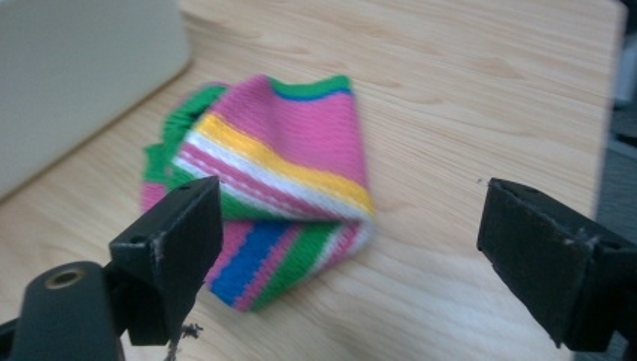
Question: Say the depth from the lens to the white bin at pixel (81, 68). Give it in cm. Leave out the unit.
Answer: 18.8

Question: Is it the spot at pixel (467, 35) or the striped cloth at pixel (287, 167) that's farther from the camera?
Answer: spot at pixel (467, 35)

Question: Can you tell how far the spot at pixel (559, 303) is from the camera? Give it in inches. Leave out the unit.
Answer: 2.7

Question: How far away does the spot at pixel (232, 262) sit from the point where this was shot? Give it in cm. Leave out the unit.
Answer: 15.9

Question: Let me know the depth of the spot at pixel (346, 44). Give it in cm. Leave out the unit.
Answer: 28.7

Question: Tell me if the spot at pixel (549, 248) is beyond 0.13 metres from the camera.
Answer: No.

